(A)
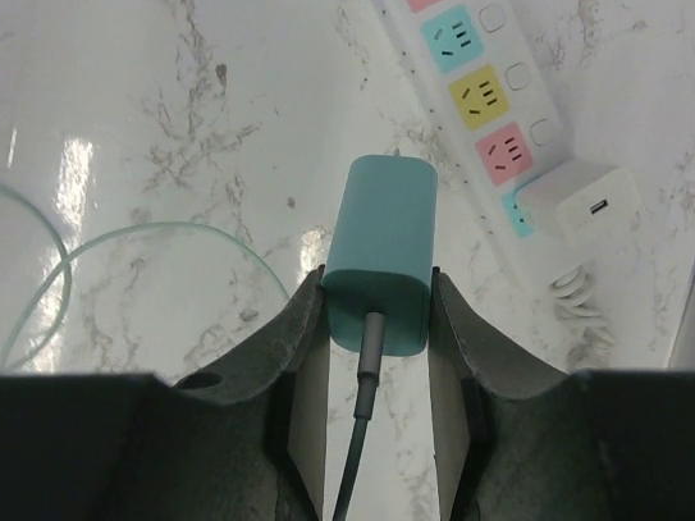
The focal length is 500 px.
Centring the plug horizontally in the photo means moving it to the left.
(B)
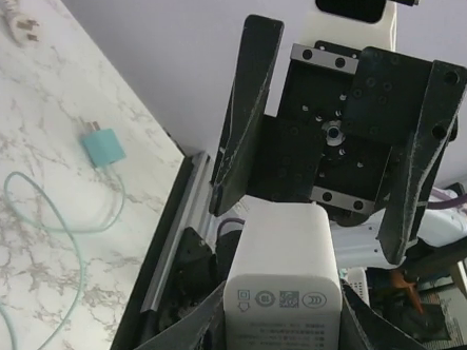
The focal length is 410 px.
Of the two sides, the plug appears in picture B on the left.
